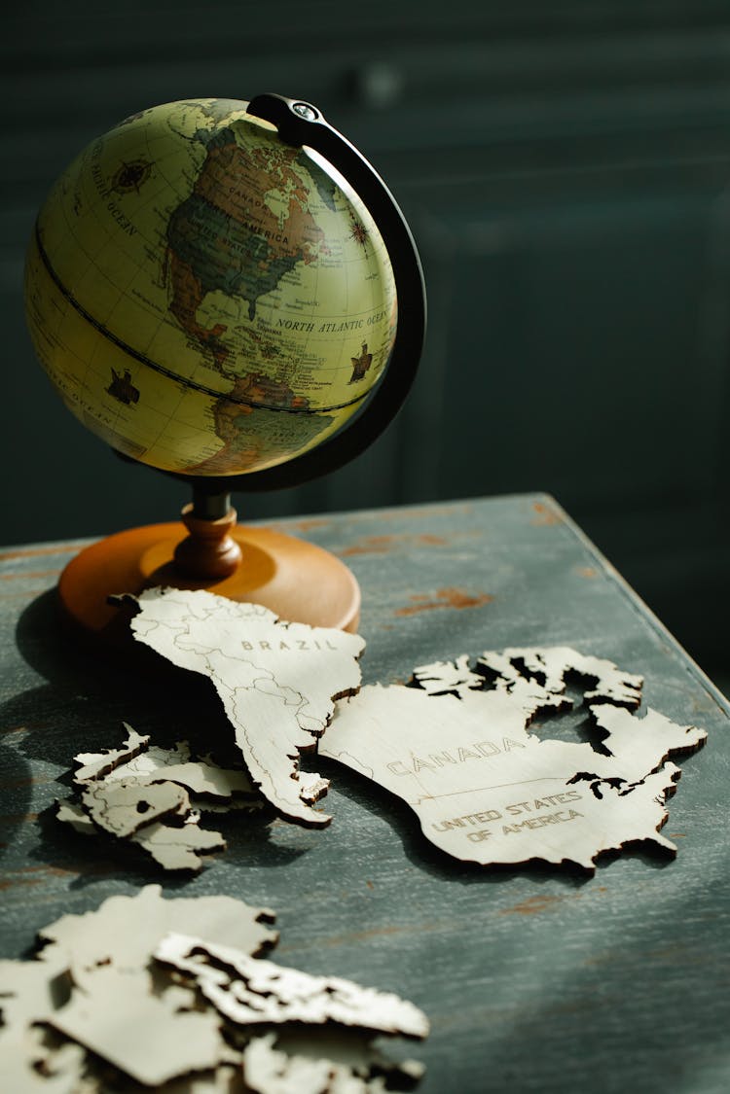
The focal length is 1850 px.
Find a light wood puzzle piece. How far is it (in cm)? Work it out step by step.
Pixel: (517, 764)
Opposite edges: (330, 732), (677, 778)
Size in pixels = sqrt((677 - 330)^2 + (778 - 732)^2) = 350 px
Real size: about 13.5 cm
Distance from the camera = focal length * real size / size in pixels = 1850 * 13.5 / 350 = 71.4 cm
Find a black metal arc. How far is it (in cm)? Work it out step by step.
Pixel: (408, 304)
Opposite edges: (336, 469), (352, 147)
Size in pixels = sqrt((352 - 336)^2 + (469 - 147)^2) = 322 px
Real size: about 13.2 cm
Distance from the camera = focal length * real size / size in pixels = 1850 * 13.2 / 322 = 75.8 cm
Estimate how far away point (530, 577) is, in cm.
85.8
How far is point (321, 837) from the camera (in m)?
0.68
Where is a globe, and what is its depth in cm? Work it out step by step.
Pixel: (209, 292)
Opposite edges: (88, 148), (331, 434)
Size in pixels = sqrt((331 - 88)^2 + (434 - 148)^2) = 375 px
Real size: about 14.4 cm
Distance from the camera = focal length * real size / size in pixels = 1850 * 14.4 / 375 = 71.0 cm
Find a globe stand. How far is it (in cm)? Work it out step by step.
Pixel: (209, 569)
Opposite edges: (64, 569), (351, 574)
Size in pixels = sqrt((351 - 64)^2 + (574 - 569)^2) = 287 px
Real size: about 12.4 cm
Distance from the camera = focal length * real size / size in pixels = 1850 * 12.4 / 287 = 79.9 cm
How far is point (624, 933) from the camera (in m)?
0.64
